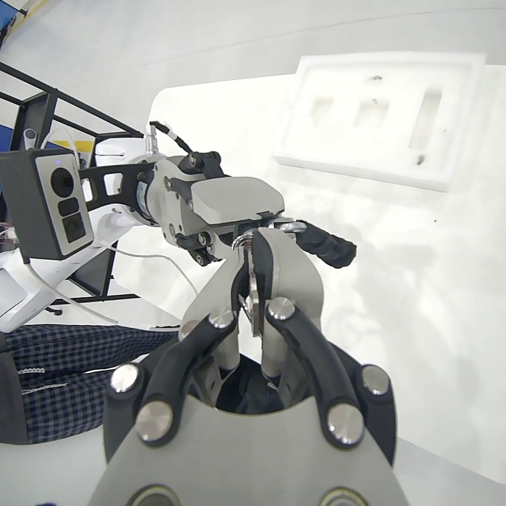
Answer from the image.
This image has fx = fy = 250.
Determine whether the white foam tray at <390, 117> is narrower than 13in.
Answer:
yep
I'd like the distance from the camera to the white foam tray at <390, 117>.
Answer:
around 0.402m
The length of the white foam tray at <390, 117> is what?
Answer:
around 0.304m
